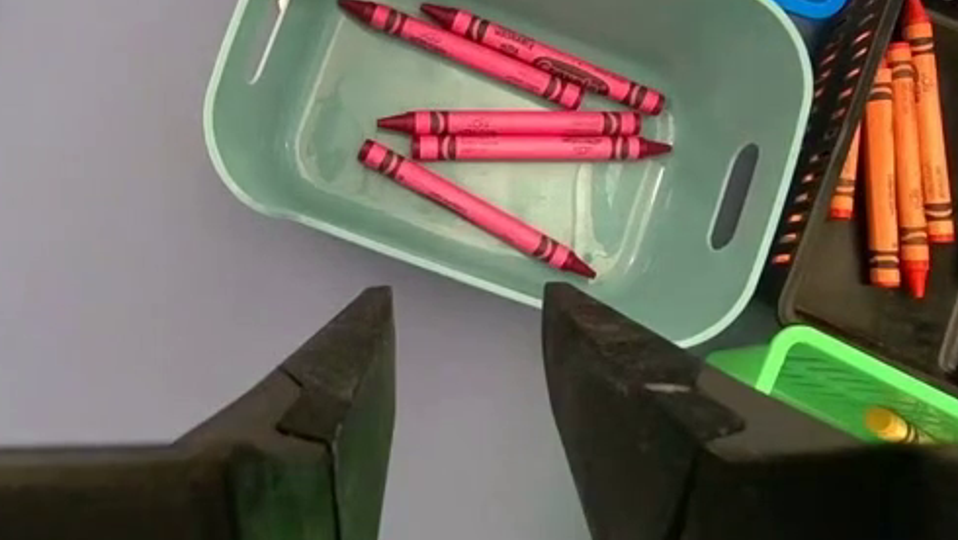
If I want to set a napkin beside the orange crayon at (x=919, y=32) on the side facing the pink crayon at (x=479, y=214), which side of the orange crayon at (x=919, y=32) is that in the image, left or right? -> left
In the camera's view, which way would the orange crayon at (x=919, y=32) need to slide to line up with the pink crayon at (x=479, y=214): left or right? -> left
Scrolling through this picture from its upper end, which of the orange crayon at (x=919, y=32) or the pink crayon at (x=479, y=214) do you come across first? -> the orange crayon
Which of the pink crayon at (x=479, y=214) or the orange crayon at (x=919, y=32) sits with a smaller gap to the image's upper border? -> the orange crayon
